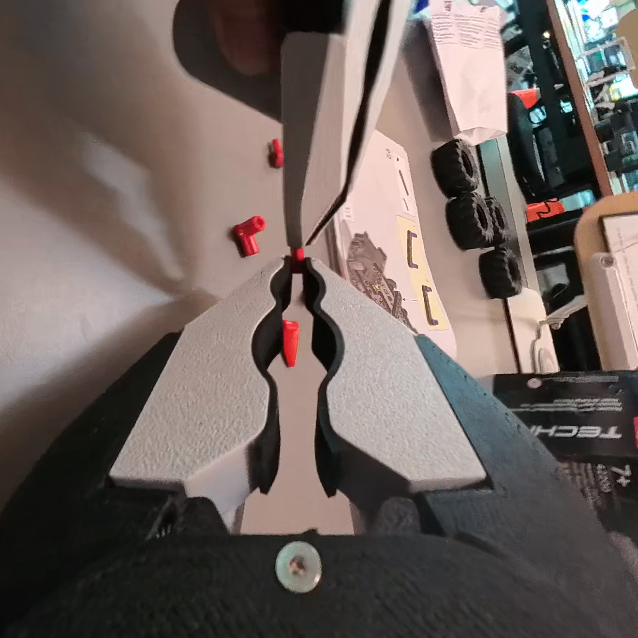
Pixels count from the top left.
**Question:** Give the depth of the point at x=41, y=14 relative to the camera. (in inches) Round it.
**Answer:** Somewhere near 5in.

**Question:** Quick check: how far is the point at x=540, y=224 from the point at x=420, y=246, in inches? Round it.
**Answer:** That's roughly 73in.

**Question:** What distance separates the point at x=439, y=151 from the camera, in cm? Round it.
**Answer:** Looks like 39cm.

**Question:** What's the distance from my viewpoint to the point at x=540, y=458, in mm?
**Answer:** Maybe 71mm.

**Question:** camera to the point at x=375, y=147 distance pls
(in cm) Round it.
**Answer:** 30cm from the camera.

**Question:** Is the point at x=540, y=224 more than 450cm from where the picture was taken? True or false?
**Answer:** False

